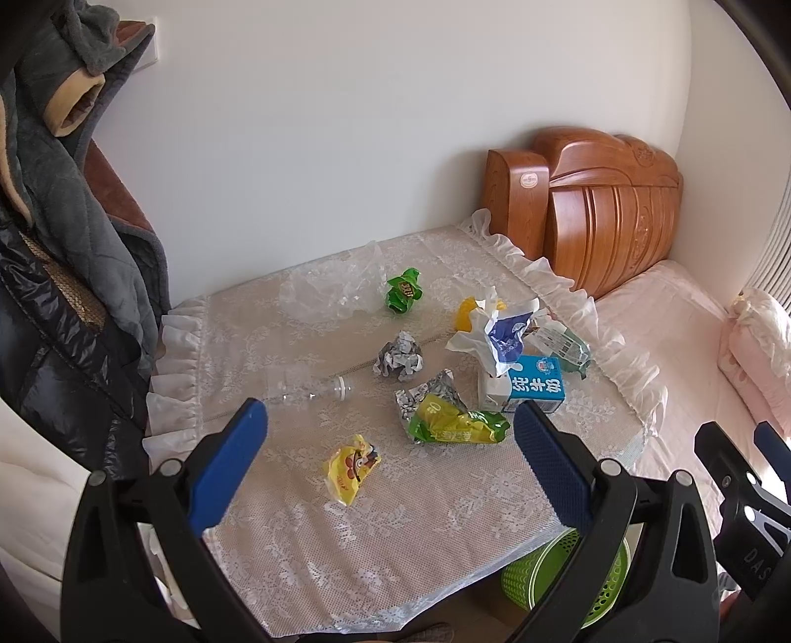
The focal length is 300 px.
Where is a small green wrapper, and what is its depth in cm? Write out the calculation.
Position in the image: (405, 292)
Edges: (399, 275), (406, 312)
Span in the image = sqrt((406 - 399)^2 + (312 - 275)^2) = 38 px
Real span ≈ 5.8 cm
Depth = focal length * real span / span in the image = 300 * 5.8 / 38 = 45.8 cm
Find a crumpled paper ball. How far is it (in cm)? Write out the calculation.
Position in the image: (400, 356)
Edges: (380, 376), (418, 344)
Span in the image = sqrt((418 - 380)^2 + (376 - 344)^2) = 50 px
Real span ≈ 6.3 cm
Depth = focal length * real span / span in the image = 300 * 6.3 / 50 = 37.8 cm
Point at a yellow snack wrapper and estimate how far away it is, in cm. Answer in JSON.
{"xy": [350, 466], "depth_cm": 28.3}
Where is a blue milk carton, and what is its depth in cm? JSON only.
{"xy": [536, 383], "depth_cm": 33.3}
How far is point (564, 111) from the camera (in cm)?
57.1
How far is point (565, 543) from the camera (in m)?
0.524
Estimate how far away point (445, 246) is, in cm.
62.1
